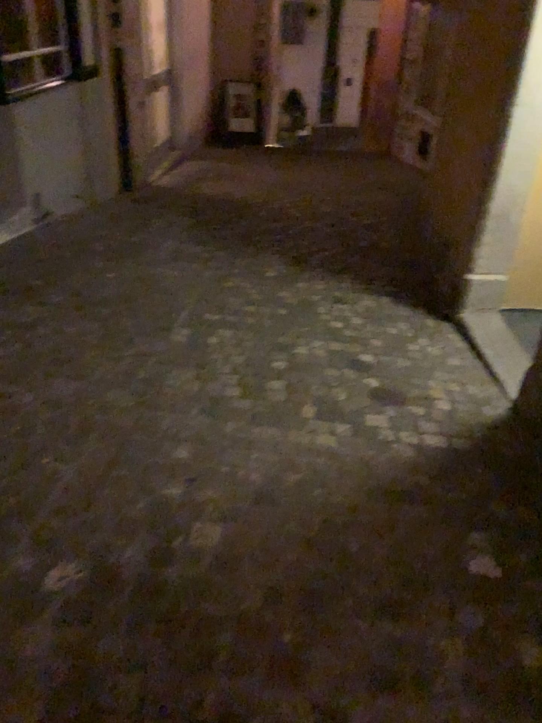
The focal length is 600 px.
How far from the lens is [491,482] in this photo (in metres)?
2.09

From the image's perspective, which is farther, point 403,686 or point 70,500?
point 70,500

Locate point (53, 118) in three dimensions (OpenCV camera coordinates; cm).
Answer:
(-163, -177, 452)

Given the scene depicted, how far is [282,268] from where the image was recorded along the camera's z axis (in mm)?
4336

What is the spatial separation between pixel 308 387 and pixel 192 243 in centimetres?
245

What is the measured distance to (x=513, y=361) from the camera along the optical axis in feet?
9.88

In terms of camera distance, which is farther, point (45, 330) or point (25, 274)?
point (25, 274)

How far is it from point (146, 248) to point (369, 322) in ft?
6.17

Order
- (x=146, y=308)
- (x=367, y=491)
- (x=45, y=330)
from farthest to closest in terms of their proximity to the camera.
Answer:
(x=146, y=308), (x=45, y=330), (x=367, y=491)

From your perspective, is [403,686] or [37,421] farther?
[37,421]

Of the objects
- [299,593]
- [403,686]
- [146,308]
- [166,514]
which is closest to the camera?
[403,686]

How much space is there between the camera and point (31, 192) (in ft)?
14.8

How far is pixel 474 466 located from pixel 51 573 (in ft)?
4.98

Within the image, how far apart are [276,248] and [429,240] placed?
1.25 meters

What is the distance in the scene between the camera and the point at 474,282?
339cm

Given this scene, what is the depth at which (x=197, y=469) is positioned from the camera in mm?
2072

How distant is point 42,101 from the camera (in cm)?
441

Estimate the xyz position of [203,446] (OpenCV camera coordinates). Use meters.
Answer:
(-0.24, 0.34, 2.20)

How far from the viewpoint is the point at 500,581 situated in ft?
5.44

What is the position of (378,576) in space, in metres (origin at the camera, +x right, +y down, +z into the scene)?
(0.30, 0.62, 1.66)

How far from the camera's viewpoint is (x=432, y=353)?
321 centimetres

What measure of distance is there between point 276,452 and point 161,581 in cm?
74

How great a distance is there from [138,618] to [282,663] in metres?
0.38
